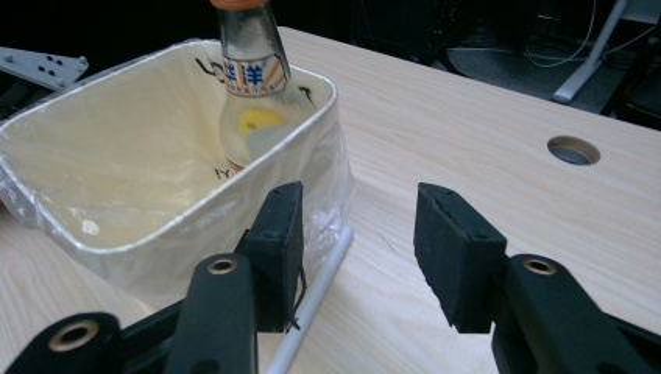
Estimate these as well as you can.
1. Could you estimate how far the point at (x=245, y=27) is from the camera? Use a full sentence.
The camera sees the point at (x=245, y=27) at a depth of 16.0 cm.
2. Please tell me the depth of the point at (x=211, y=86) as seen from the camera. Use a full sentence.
The distance from the camera to the point at (x=211, y=86) is 28.2 cm.
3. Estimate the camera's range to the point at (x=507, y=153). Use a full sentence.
The range from the camera to the point at (x=507, y=153) is 36.3 cm.
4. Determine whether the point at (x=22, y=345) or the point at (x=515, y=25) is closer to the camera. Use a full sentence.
Of the point at (x=22, y=345) and the point at (x=515, y=25), the lower depth value goes to the point at (x=22, y=345).
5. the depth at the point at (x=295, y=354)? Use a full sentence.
The camera is separated from the point at (x=295, y=354) by 23.5 cm.
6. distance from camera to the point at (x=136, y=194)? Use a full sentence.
The estimated depth of the point at (x=136, y=194) from the camera is 27.7 cm.
